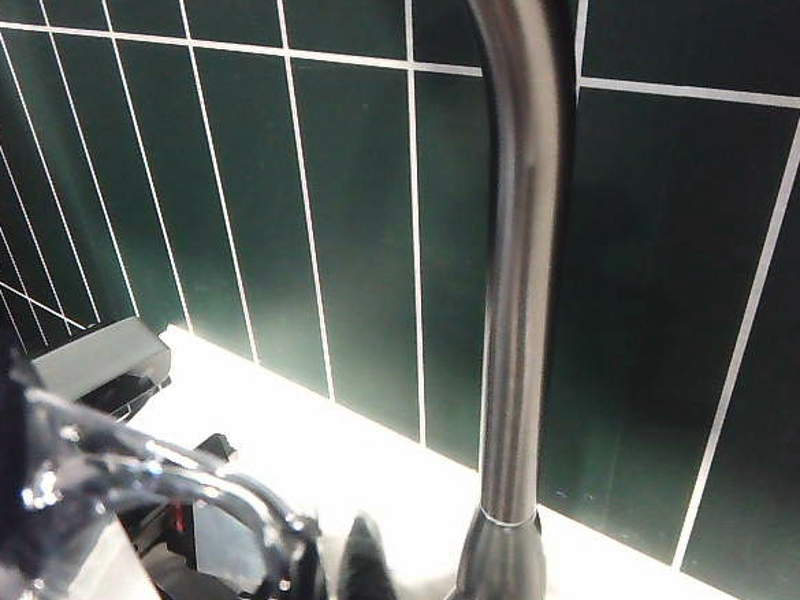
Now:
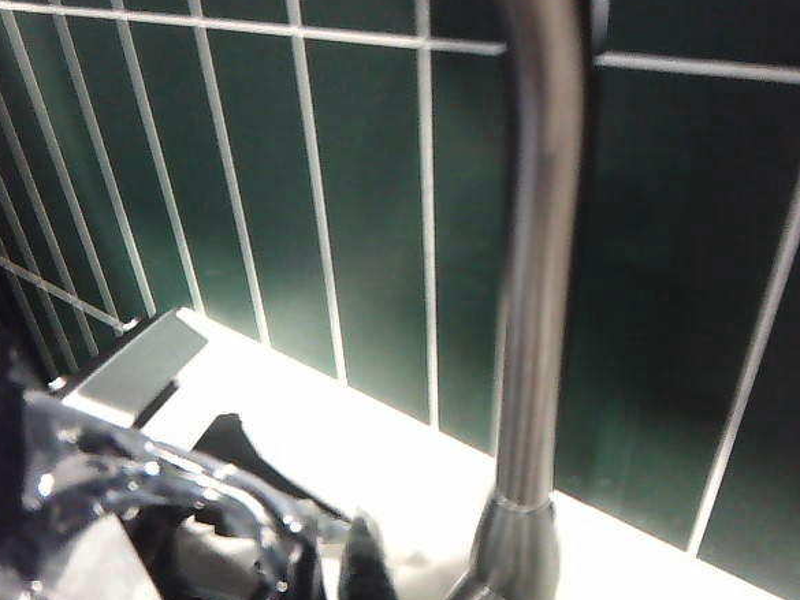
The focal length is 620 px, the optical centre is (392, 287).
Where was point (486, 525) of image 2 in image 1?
[472, 541]
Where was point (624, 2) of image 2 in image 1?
[602, 27]
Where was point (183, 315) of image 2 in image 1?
[171, 332]
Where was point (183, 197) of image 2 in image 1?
[171, 213]
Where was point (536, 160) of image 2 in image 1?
[518, 181]
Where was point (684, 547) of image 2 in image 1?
[668, 560]
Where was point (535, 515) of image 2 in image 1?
[520, 530]
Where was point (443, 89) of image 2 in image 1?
[429, 109]
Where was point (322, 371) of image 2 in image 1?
[311, 388]
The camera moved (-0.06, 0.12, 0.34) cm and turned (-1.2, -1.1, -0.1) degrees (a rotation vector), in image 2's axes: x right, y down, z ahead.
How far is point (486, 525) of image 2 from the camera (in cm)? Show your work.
Match in image 1: (472, 541)
Lens distortion: small
With the camera's turn undone = (472, 541) rotated by (1.2, 1.1, 0.1) degrees = (483, 527)
Parallax in x = 483 − 486 = -3 px, too small to triangulate
Depth ≈ 26.5 cm
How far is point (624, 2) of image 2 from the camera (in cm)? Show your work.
Match in image 1: (602, 27)
Lens distortion: small
With the camera's turn undone = (602, 27) rotated by (1.2, 1.1, 0.1) degrees = (618, 10)
Parallax in y = 10 − 2 = 8 px, too small to triangulate
Depth ≈ 22.1 cm
